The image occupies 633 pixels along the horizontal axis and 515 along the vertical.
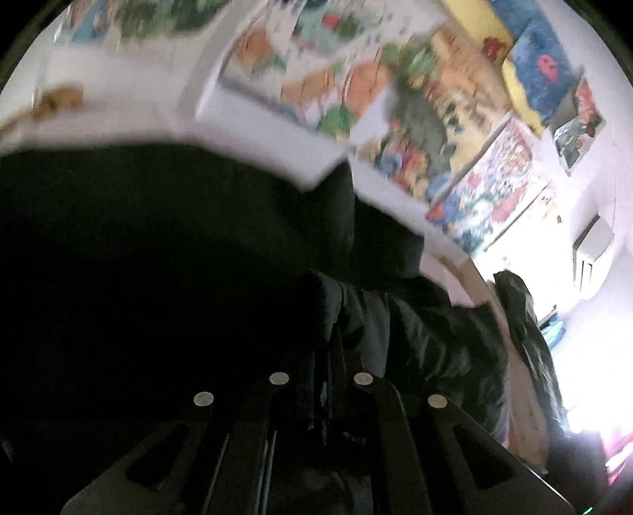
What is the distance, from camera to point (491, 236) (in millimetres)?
623

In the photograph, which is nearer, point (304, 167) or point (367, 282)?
point (367, 282)

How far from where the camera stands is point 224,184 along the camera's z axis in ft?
0.720

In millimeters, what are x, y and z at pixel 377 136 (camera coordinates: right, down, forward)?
(117, -233, 414)

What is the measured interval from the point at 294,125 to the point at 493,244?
0.704m

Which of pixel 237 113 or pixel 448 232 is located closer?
pixel 237 113

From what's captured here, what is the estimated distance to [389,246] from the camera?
35.1 centimetres

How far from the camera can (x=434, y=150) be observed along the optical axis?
0.432 metres

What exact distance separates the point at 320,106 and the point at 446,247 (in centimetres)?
51.3

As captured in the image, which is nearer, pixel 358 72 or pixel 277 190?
pixel 277 190

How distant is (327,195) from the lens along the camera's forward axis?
0.278m

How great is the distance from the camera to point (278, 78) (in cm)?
31.6

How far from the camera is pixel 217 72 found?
11.50 inches

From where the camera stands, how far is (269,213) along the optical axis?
0.826ft

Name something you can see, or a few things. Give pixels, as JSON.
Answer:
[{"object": "large black garment", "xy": [158, 257]}]

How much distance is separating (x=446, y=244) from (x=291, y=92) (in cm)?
55.5

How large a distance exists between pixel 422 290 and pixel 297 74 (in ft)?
1.314

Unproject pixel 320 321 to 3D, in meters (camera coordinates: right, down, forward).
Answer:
(0.002, 0.031, 0.115)
